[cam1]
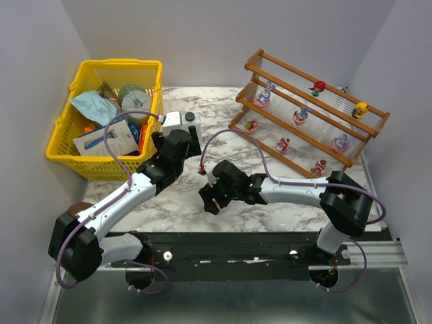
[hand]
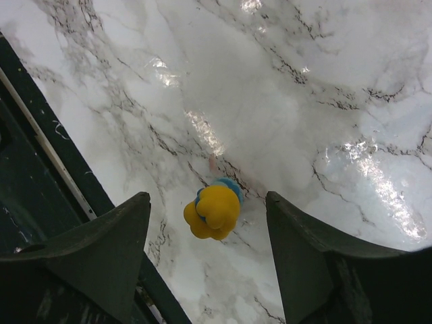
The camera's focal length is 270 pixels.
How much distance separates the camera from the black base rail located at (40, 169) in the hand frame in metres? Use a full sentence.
The depth of the black base rail located at (40, 169) in the hand frame is 0.233 metres.
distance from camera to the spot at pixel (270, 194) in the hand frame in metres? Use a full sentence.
In camera coordinates, the spot at pixel (270, 194) in the hand frame has a depth of 0.141 metres.
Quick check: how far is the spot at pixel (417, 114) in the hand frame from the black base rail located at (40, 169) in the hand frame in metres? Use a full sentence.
The real-world distance between the spot at pixel (417, 114) in the hand frame and the black base rail located at (40, 169) in the hand frame is approximately 0.288 metres.
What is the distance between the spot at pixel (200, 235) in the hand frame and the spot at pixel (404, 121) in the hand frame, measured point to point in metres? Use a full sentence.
Measured point to point, the spot at pixel (200, 235) in the hand frame and the spot at pixel (404, 121) in the hand frame are 0.138 metres apart.
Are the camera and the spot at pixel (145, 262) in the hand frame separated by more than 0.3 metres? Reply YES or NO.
NO
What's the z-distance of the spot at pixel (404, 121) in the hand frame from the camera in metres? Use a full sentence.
The z-distance from the camera to the spot at pixel (404, 121) in the hand frame is 0.157 metres.
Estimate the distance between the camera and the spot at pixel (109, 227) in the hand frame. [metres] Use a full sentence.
As far as I can tell, the spot at pixel (109, 227) in the hand frame is 0.094 metres from the camera.
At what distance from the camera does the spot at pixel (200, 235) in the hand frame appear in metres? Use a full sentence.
The spot at pixel (200, 235) in the hand frame is at a depth of 0.151 metres.
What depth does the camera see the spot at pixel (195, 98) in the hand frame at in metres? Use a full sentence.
The estimated depth of the spot at pixel (195, 98) in the hand frame from the camera is 0.187 metres.
